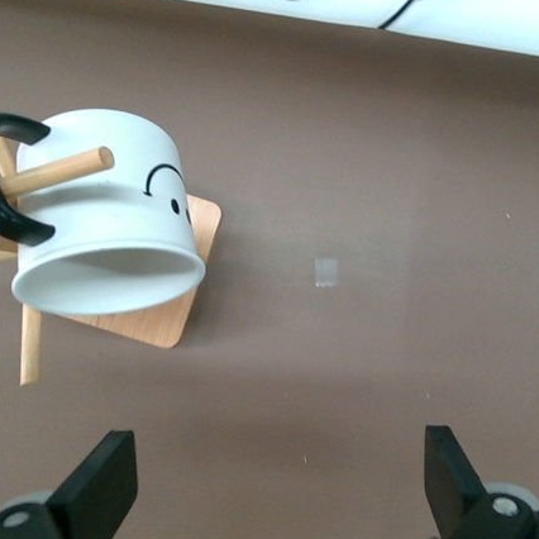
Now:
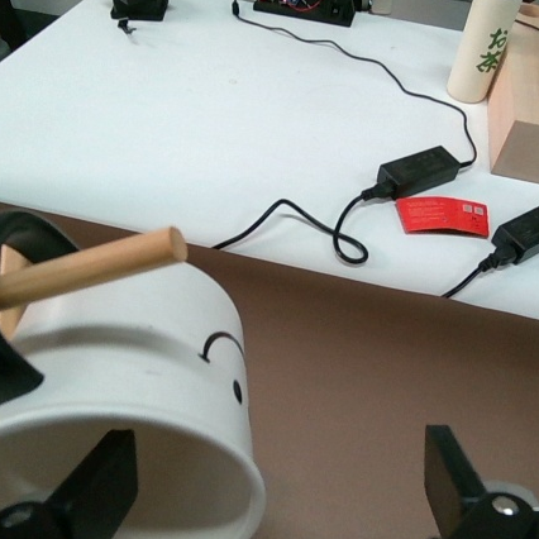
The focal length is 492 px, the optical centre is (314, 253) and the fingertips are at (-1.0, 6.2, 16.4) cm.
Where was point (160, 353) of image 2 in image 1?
[118, 200]
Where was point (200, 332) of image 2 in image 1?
[141, 173]
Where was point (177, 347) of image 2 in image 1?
[128, 192]
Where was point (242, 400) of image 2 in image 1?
[179, 211]
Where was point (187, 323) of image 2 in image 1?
[131, 170]
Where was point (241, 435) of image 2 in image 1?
[182, 236]
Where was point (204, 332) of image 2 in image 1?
[144, 172]
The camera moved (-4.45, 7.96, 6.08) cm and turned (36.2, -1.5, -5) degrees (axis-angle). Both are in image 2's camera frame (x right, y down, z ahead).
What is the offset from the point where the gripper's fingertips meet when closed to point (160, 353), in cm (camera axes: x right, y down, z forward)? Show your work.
In image 1: (118, 200)
Lens distortion: small
Without the rotation = (118, 200) rotated by (-36.2, 1.5, 5) degrees = (99, 515)
Parallax in y = 515 − 353 = 162 px
Pixels from centre = 515 − 253 = 262 px
Depth = (focal length × move down − pixels from centre × move ahead) / parallax = (492 × 7.96 − 262 × 6.08) / 162 = (3916.32 − 1592.96) / 162 = 2323.36 / 162 = 14.3 cm
Right of the camera = (x − centre x) × depth / focal length = (160 − 314) × 14.3 / 492 = -4.5 cm
Down from the camera = (y − centre y) × depth / focal length = (353 − 253) × 14.3 / 492 = 2.9 cm
From the fingertips = (right, down, depth) − fingertips = (-4.5, 2.9, 14.3) − (-1.0, 6.2, 16.4) = (-3.5, -3.3, -2.1) cm
Between the fingers? no
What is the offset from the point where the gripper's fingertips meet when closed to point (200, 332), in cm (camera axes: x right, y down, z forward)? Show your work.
In image 1: (141, 173)
Lens distortion: small
Without the rotation = (141, 173) rotated by (-36.2, 1.5, 5) degrees = (133, 485)
Parallax in y = 485 − 332 = 153 px
Pixels from centre = 485 − 253 = 232 px
Depth = (focal length × move down − pixels from centre × move ahead) / parallax = (492 × 7.96 − 232 × 6.08) / 153 = (3916.32 − 1410.56) / 153 = 2505.76 / 153 = 16.4 cm
Right of the camera = (x − centre x) × depth / focal length = (200 − 314) × 16.4 / 492 = -3.8 cm
Down from the camera = (y − centre y) × depth / focal length = (332 − 253) × 16.4 / 492 = 2.6 cm
From the fingertips = (right, down, depth) − fingertips = (-3.8, 2.6, 16.4) − (-1.0, 6.2, 16.4) = (-2.8, -3.6, 0.0) cm
Between the fingers? no
